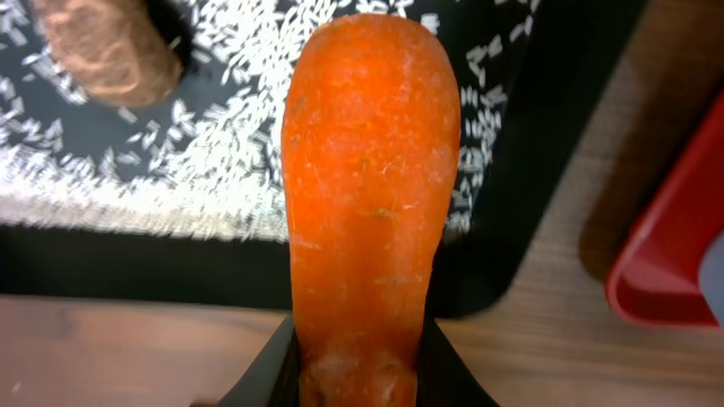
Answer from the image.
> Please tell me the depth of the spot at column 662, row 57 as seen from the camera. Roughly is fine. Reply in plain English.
Maybe 6 inches.
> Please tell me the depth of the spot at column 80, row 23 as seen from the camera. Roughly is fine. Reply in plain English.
Maybe 4 inches.
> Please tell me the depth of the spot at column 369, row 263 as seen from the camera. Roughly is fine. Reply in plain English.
Maybe 3 inches.
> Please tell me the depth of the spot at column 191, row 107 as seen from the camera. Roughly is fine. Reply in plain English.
Maybe 6 inches.
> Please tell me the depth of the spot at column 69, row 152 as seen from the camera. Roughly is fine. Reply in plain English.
Maybe 6 inches.
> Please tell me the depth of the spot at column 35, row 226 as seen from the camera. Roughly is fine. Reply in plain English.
Maybe 7 inches.
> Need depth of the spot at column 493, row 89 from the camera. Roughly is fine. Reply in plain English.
The depth is 6 inches.
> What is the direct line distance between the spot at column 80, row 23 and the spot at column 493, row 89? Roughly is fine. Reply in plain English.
I get 6 inches.
